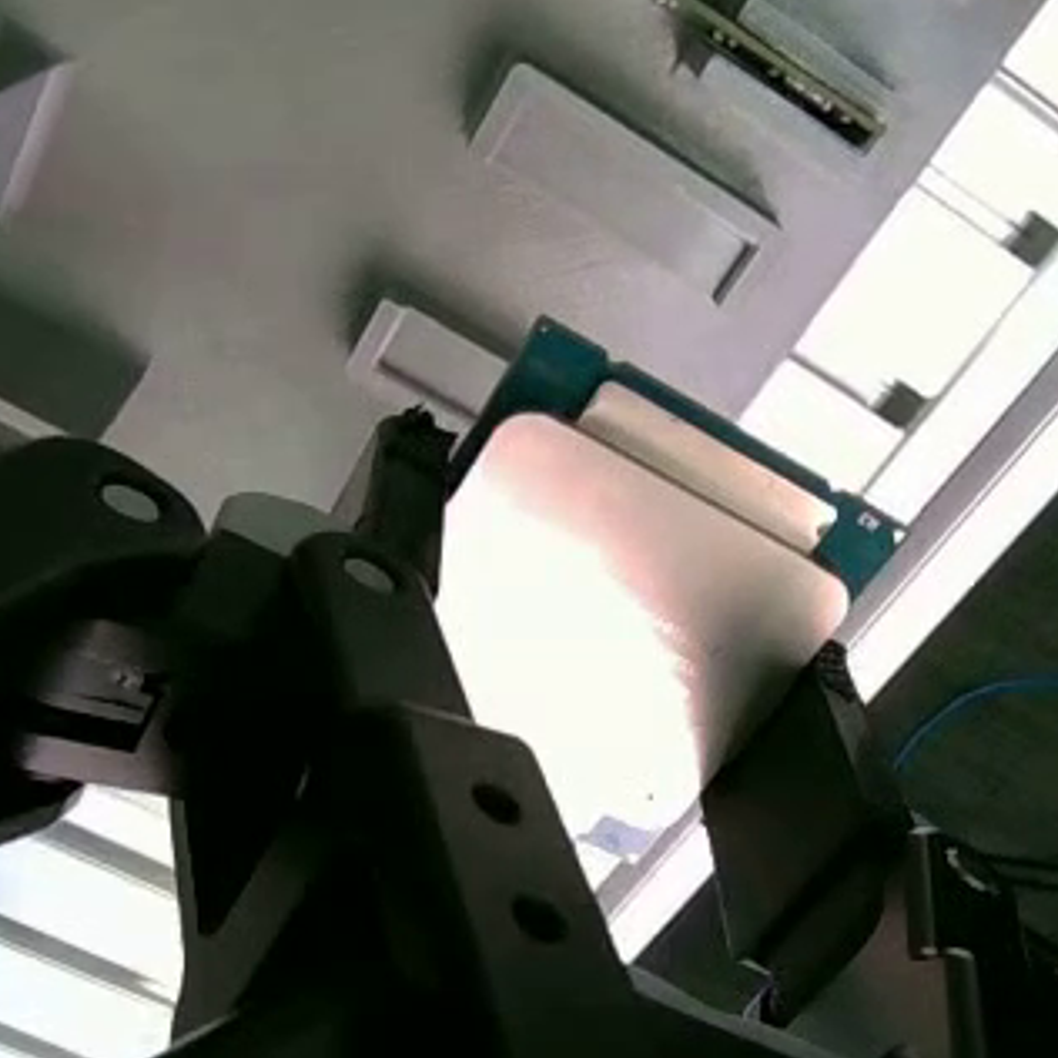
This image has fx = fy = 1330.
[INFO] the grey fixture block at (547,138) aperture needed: 1.6 centimetres.
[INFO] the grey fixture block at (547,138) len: 5.4 centimetres.
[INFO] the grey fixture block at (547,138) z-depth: 22.9 centimetres.
